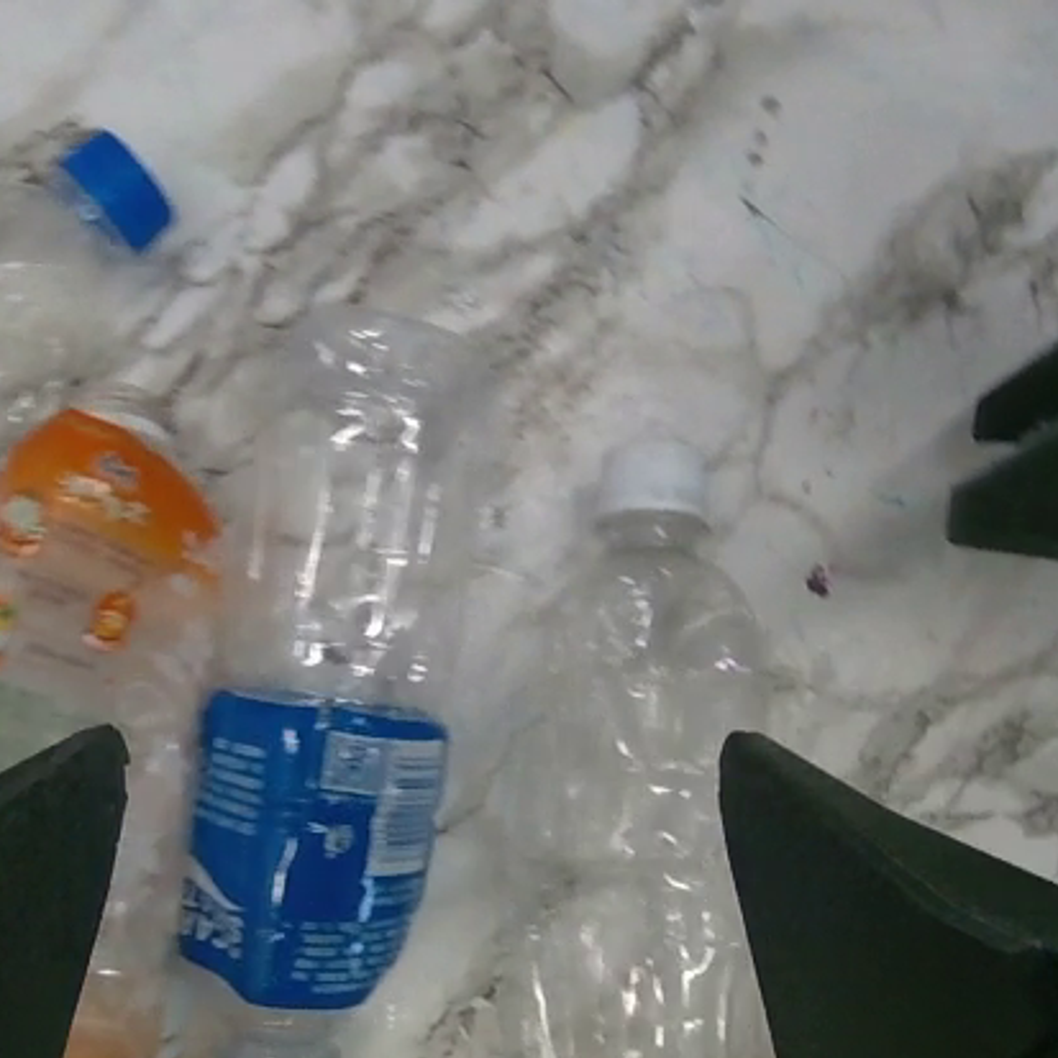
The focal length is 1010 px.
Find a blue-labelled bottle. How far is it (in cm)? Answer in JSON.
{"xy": [324, 736], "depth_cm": 23.2}
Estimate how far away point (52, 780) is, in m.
0.122
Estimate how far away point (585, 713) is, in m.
0.303
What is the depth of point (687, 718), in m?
0.306
